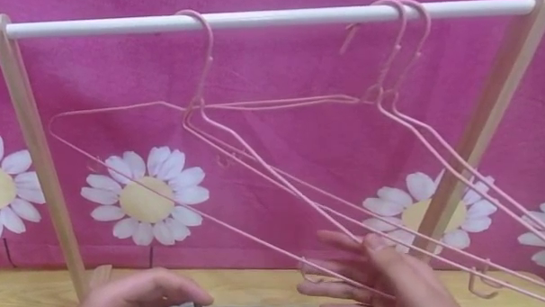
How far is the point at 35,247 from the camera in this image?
25.00 inches

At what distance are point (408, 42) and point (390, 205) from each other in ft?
1.048

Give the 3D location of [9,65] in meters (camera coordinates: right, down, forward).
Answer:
(-0.220, -0.087, 0.359)

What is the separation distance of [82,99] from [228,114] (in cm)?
18.5

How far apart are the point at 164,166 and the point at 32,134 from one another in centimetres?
23.7

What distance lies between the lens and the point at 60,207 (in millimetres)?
463

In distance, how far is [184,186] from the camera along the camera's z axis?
63.8 cm

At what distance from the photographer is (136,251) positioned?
0.676m

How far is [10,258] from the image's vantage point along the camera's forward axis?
2.059 ft

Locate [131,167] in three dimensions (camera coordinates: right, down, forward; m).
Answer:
(-0.190, 0.017, 0.603)

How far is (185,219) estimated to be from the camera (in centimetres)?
66.1

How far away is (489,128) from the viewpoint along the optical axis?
48.7cm

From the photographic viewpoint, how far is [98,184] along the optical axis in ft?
1.972

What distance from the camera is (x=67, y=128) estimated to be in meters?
0.547

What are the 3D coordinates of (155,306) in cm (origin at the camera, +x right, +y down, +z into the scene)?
(-9.2, 13.8, 34.7)
